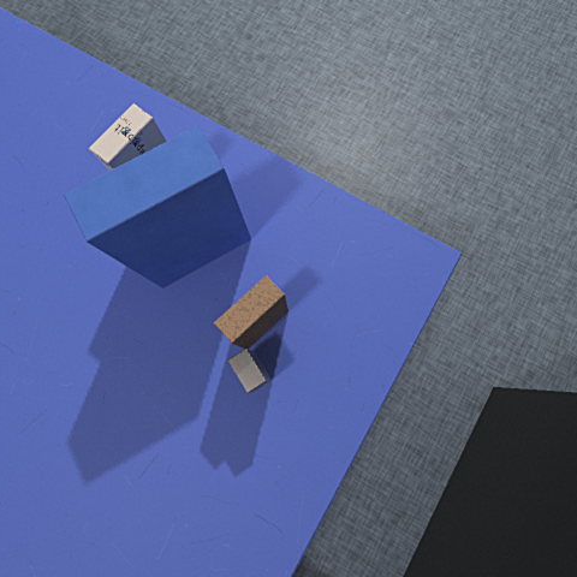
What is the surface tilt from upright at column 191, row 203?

0°

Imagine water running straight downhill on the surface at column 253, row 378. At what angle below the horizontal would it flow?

1°

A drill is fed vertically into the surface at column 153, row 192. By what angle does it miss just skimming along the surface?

90°

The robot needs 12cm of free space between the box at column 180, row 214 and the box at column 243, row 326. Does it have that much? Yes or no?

no

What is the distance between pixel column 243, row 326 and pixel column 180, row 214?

11cm

